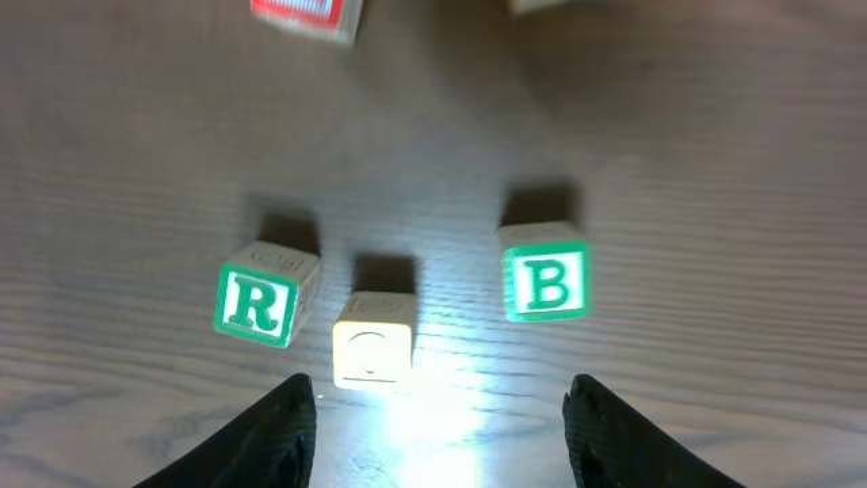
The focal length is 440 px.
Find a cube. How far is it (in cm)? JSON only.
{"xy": [268, 277], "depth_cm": 16.3}
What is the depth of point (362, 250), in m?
0.19
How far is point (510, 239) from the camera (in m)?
0.17
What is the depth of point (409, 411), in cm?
21.2
